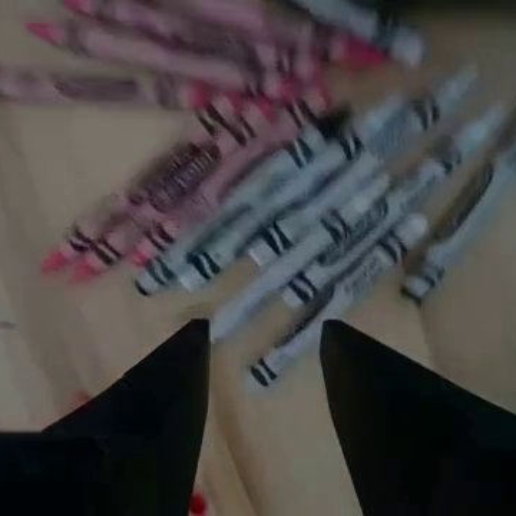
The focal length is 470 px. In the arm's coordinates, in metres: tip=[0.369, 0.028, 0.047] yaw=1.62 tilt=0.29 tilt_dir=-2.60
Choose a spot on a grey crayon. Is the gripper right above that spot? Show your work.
Grey crayon: pixel (347, 237)
Where the gripper would land: (278, 301)
Error right in the picture ≈ 0.022 m
Error up in the picture ≈ 0.022 m
Picture right, in the arm's axes = (cos(yaw), sin(yaw)) = (cos(1.62), sin(1.62)) = (-0.049, 0.999)
Picture up, in the arm's axes = (-sin(yaw), cos(yaw)) = (-0.999, -0.049)
Move = error right × picture right + error up × picture up = 0.022 × (-0.049, 0.999) + 0.022 × (-0.999, -0.049) = (-0.023, 0.021) m
Goal = tip + move = (0.369, 0.028) + (-0.023, 0.021) = (0.346, 0.049) m
Length of the move = √((-0.023)² + 0.021²) = 0.031 m
Lined up (within 0.02 m)? 0.031 ≥ 0.02, so no
